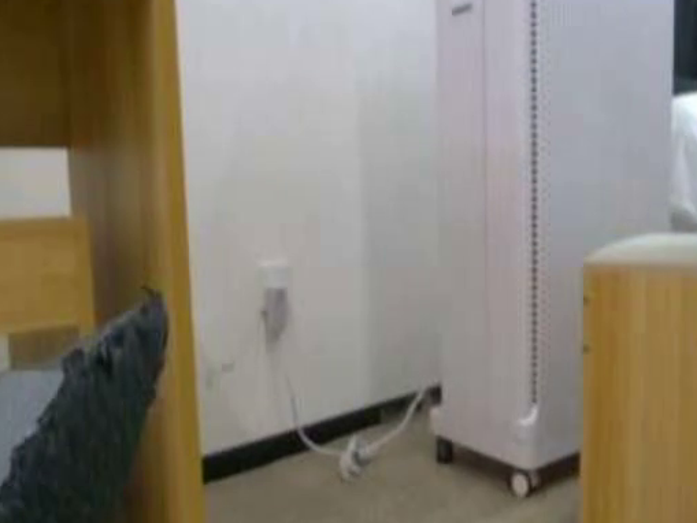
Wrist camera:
distance camera point (353,362)
Report lengths in cm. Roughly is fine. Estimated at 179 cm.
What's the depth to point (429,140), in cm? Roughly is fine. It's roughly 192 cm from the lens.
So is point (267,96) further from the camera than 310 cm, would you say? no
How far away does point (529,223) sit from the point where this was shot, in cm? Roughly is fine. Close to 132 cm.
How far into the scene is point (586,505), counting from the camera, in cm? Roughly is fine. Somewhere near 108 cm.
What depth would a depth sensor at the camera report for point (474,427), in cm? Roughly is fine. Maybe 146 cm.
